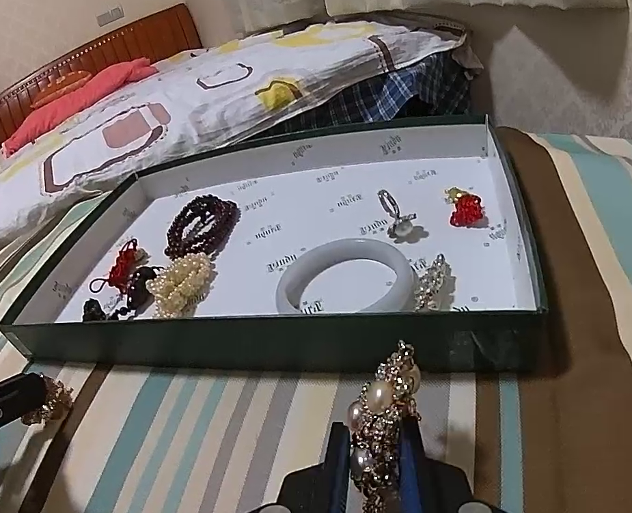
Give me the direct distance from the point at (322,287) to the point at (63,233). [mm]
About 372 mm.
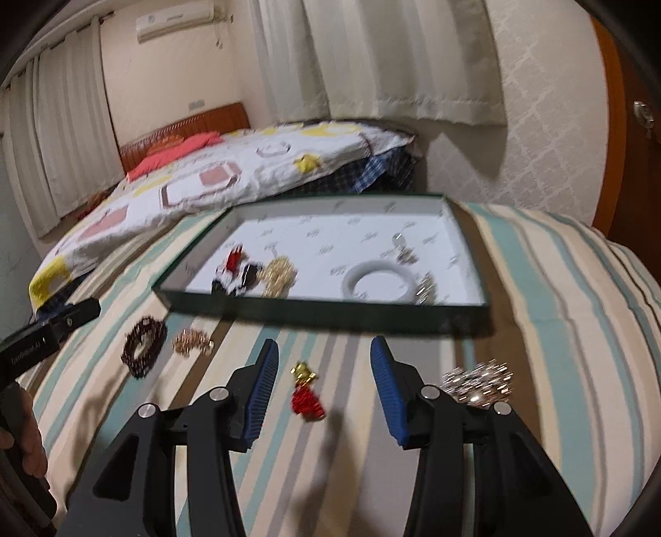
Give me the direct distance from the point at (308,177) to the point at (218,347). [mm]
About 635 mm.
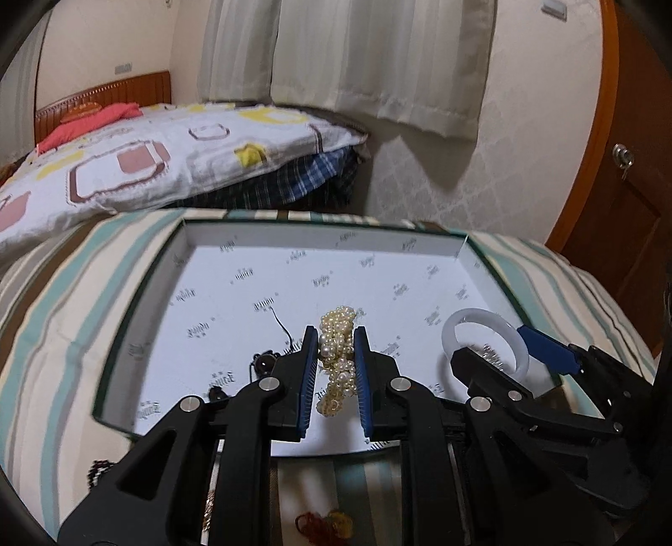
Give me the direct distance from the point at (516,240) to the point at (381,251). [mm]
About 371 mm.
